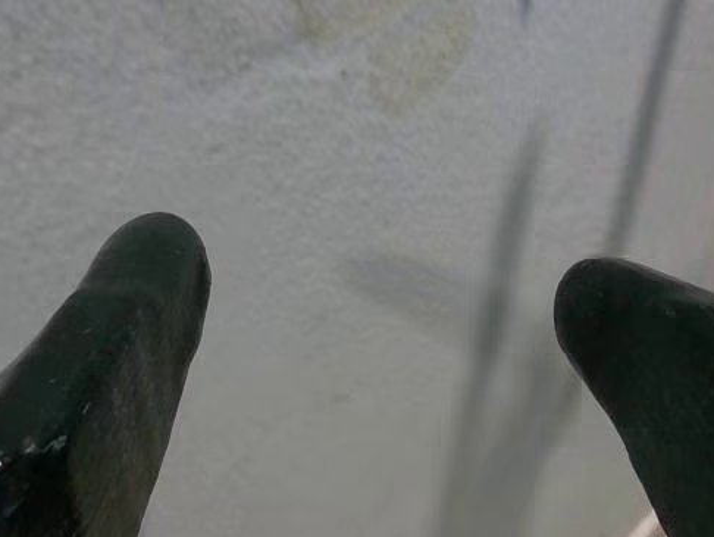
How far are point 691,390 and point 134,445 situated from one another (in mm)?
68

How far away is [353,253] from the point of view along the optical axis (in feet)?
0.57

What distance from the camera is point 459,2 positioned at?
15.2 centimetres

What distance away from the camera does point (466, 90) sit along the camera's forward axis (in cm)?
17.0

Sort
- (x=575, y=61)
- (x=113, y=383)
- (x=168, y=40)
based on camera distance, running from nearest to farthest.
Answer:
(x=113, y=383) < (x=168, y=40) < (x=575, y=61)

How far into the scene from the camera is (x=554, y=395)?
31.3cm

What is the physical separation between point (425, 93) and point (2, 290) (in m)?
0.11

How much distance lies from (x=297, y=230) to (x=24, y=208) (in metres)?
0.07

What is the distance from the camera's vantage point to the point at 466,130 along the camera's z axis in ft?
0.58

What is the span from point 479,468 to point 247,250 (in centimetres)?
20.3

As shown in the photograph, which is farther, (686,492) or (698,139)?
(698,139)

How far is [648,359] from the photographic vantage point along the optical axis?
0.08m

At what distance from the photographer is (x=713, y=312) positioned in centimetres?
7.4

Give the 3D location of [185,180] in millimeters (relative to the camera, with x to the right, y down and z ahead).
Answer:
(-37, -19, 129)

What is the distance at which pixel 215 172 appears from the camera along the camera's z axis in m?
0.13

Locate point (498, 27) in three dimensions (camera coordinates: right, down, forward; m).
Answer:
(0.040, -0.068, 0.165)

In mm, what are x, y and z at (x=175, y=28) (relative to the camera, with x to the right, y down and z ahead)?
(-35, -46, 112)

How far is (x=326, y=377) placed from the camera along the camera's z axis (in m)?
0.20

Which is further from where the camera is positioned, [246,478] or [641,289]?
[246,478]

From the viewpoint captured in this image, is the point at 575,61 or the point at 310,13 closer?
the point at 310,13

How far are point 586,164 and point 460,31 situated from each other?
0.311 feet

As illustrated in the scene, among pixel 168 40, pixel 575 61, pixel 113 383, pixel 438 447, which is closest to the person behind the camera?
pixel 113 383

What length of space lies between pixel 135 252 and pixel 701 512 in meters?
0.08
